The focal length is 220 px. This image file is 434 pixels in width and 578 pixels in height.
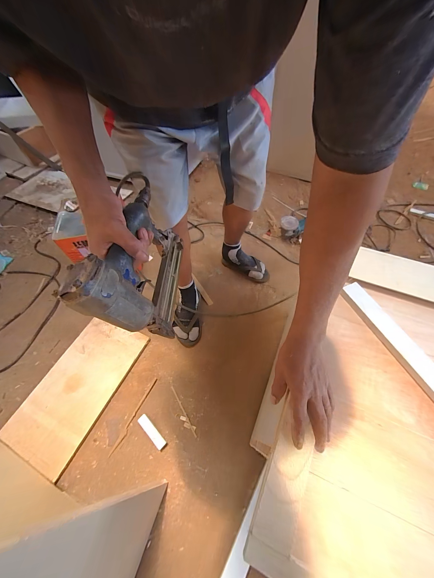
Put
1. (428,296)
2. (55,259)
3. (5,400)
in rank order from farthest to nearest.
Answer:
(55,259) → (5,400) → (428,296)

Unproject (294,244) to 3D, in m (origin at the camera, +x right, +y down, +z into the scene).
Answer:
(0.389, -0.221, 1.115)

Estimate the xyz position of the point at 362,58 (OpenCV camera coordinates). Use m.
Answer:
(0.101, -0.160, 0.155)

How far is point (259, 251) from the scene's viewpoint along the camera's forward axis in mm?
1124

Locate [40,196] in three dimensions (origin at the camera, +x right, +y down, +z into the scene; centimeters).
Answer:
(-112.7, -58.7, 142.1)

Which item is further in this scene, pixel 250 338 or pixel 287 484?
pixel 250 338

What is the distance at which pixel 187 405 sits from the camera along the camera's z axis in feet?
2.331

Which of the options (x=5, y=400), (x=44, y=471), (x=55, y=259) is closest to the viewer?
(x=44, y=471)

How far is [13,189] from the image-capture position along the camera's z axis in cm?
147.5

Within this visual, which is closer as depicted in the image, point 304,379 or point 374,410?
point 304,379

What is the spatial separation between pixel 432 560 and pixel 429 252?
3.888 feet

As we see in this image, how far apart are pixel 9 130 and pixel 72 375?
169.3 centimetres

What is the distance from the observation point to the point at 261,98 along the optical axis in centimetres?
46.3

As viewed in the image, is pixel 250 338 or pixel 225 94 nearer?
pixel 225 94

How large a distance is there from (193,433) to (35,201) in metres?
1.613

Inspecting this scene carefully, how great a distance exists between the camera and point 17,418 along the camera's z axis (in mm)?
691

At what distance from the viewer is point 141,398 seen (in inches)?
28.36

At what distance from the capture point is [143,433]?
0.677 m

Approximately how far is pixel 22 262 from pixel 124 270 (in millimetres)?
1138

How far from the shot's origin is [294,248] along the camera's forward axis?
1099mm

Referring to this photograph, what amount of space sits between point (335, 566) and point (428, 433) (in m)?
0.227

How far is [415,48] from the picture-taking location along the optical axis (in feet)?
0.467

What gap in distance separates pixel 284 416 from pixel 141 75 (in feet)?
1.599
